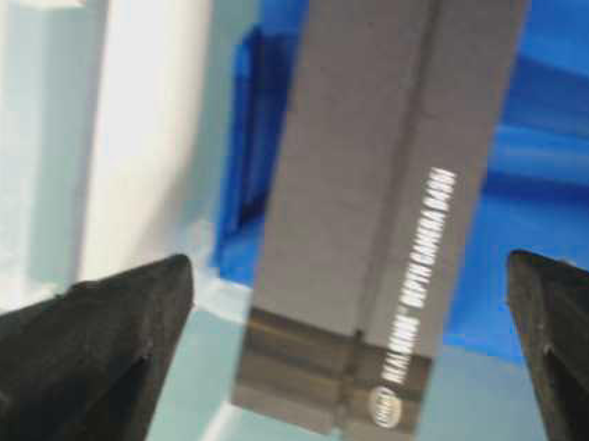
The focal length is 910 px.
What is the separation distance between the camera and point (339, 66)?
227 mm

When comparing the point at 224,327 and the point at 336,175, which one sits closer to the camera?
the point at 336,175

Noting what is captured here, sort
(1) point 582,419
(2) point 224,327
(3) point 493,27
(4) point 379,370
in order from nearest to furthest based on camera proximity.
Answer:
(1) point 582,419 → (3) point 493,27 → (4) point 379,370 → (2) point 224,327

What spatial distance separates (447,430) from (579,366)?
10.45 inches

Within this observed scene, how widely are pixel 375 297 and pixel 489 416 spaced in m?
0.149

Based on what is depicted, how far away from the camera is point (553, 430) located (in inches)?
4.94

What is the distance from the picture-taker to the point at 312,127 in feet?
0.765

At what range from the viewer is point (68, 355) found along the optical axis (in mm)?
105

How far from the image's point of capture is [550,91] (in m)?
0.299

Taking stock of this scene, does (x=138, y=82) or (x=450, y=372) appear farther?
(x=450, y=372)

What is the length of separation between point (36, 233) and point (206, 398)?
103mm

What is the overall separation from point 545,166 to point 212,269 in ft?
0.406

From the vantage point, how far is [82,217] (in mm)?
246

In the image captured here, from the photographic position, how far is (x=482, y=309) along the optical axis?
1.057ft

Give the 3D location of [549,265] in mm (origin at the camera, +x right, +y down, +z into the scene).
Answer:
(38, 7, 132)

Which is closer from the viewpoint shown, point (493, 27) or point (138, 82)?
point (493, 27)

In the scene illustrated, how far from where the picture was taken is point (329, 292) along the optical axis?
243 mm

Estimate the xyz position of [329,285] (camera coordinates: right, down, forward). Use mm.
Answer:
(9, 18, 243)

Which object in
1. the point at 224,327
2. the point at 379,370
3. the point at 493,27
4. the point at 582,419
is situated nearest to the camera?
the point at 582,419

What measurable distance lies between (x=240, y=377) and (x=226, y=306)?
79 millimetres

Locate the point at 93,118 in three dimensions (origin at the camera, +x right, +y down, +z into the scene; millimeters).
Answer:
(-51, -26, 236)

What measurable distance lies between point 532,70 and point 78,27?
15.2 cm

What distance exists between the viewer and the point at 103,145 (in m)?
0.244
